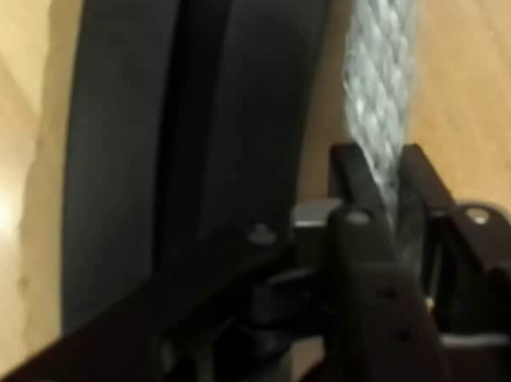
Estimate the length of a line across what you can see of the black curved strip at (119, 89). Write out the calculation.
Real size ~ 2.5 cm
Endpoints: (73, 82), (163, 96)
Apparent size = sqrt((163 - 73)**2 + (96 - 82)**2) = 91 px
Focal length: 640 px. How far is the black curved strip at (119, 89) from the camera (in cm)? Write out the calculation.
Depth = focal length * real size / apparent size = 640 * 2.5 / 91 = 17.6 cm
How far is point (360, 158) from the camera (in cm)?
16.2
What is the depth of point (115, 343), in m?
0.10
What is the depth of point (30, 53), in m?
0.24
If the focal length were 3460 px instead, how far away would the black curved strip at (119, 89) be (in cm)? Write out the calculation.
Depth = focal length * real size / apparent size = 3460 * 2.5 / 91 = 95.1 cm
